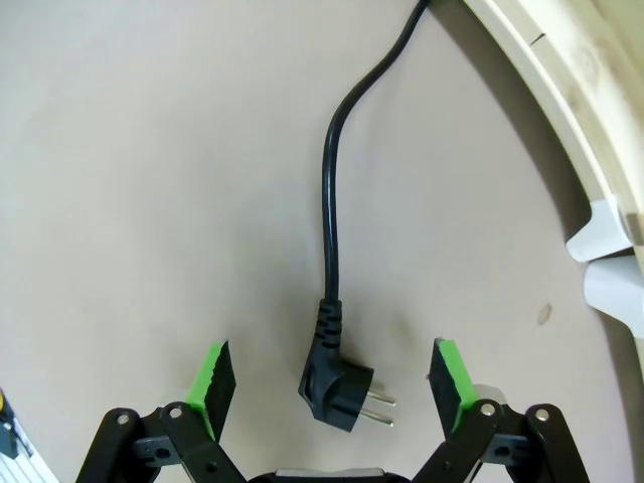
camera to the surface at (277, 294) distance pls
Tell me briefly.
Estimated at 19.6cm.
How far do you reckon the surface at (288, 77) is from the surface at (437, 116)? Tell me briefly.
I'd say 9.4cm.
Work out how far the surface at (452, 368) is from the camera's viewpoint. Tell me briefly.
The surface at (452, 368) sits about 11.4cm away.
does the surface at (250, 226) sit further than 8.4cm away from the lens
Reply YES or NO.
YES
What's the 3D distance the surface at (277, 294) to the surface at (57, 41)? Tell me briefly.
Roughly 24.8cm.
Where along the depth axis is the surface at (288, 77), counting from the camera? Tell me briefly.
Looks like 20.1cm.
I need the actual distance from the surface at (84, 384) to the surface at (452, 368), not the on-screen one. Tell me briefly.
Just about 20.7cm.
The surface at (57, 41) — depth? Tell me briefly.
I'd say 18.6cm.
